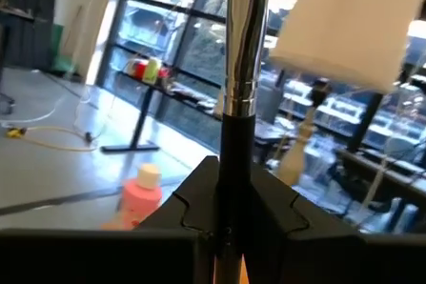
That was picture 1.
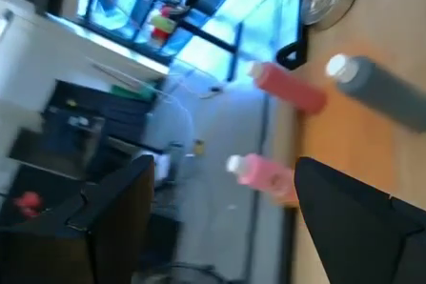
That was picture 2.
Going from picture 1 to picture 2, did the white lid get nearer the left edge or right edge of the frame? right edge
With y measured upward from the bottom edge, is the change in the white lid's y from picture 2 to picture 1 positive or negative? negative
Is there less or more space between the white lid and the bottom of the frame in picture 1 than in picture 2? less
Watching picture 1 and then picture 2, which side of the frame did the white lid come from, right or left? left
